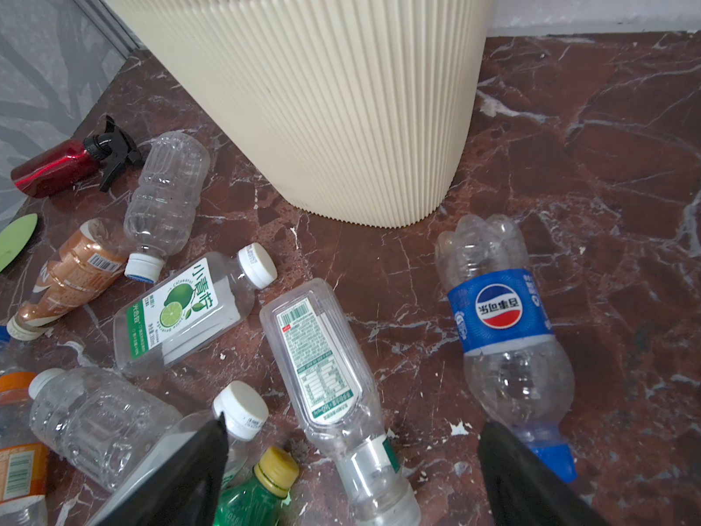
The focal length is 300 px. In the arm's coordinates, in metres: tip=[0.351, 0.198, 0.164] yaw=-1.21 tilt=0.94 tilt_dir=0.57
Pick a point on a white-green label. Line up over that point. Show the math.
White-green label: at (331, 360)
Spot straight below the gripper: (400, 422)
Gap right in the image ≈ -0.037 m
Gap up in the image ≈ 0.036 m
Image right, in the arm's axes = (cos(yaw), sin(yaw)) = (cos(-1.21), sin(-1.21)) = (0.353, -0.936)
Image up, in the arm's axes = (-sin(yaw), cos(yaw)) = (0.936, 0.353)
Move = gap right · image right + gap up · image up = -0.037 · (0.353, -0.936) + 0.036 · (0.936, 0.353) = (0.021, 0.047) m
Target = tip + move = (0.351, 0.198) + (0.021, 0.047) = (0.372, 0.245) m
Distance to move = √(0.021² + 0.047²) = 0.051 m
Lined up to begin with (within 0.02 m)? 0.051 ≥ 0.02, so no
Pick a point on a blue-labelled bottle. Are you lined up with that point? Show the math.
Blue-labelled bottle: at (504, 319)
Spot straight below the gripper: (400, 422)
Gap right in the image ≈ 0.075 m
Gap up in the image ≈ 0.054 m
Image right, in the arm's axes = (cos(yaw), sin(yaw)) = (cos(-1.21), sin(-1.21)) = (0.353, -0.936)
Image up, in the arm's axes = (-sin(yaw), cos(yaw)) = (0.936, 0.353)
Move = gap right · image right + gap up · image up = 0.075 · (0.353, -0.936) + 0.054 · (0.936, 0.353) = (0.077, -0.051) m
Target = tip + move = (0.351, 0.198) + (0.077, -0.051) = (0.428, 0.147) m
Distance to move = √(0.077² + (-0.051)²) = 0.092 m
Lined up (within 0.02 m)? 0.092 ≥ 0.02, so no
